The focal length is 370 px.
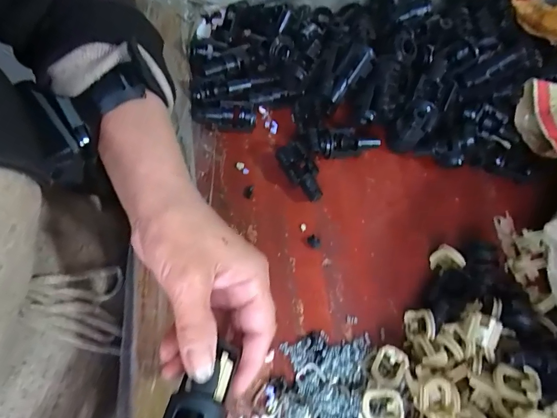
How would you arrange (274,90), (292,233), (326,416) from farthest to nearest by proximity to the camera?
(274,90), (292,233), (326,416)

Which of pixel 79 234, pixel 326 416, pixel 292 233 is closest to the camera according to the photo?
pixel 326 416

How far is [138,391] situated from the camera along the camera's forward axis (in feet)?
0.796

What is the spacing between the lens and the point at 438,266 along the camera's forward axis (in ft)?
1.025

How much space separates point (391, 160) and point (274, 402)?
231 mm

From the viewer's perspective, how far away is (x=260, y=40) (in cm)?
35.1

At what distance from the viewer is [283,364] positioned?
27.1 cm

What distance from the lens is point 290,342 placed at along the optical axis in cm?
27.8

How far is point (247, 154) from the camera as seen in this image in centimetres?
33.7

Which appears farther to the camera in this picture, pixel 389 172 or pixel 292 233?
pixel 389 172

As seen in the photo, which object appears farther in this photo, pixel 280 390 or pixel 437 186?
pixel 437 186

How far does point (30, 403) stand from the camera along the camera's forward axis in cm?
21.7

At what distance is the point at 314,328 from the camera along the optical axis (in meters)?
0.287

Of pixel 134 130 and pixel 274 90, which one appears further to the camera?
pixel 274 90

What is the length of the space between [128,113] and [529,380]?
1.012ft

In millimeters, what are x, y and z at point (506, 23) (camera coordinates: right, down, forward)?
(238, -194, 390)

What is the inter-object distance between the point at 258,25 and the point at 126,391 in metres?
0.354

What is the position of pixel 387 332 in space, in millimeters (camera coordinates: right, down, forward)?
(84, 95, 289)

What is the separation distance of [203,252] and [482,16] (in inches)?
15.48

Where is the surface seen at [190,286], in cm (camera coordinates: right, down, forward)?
(-4.4, 3.9, 18.8)

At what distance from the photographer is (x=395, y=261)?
0.315 m

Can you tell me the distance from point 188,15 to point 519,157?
35.1cm

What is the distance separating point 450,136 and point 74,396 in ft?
1.164
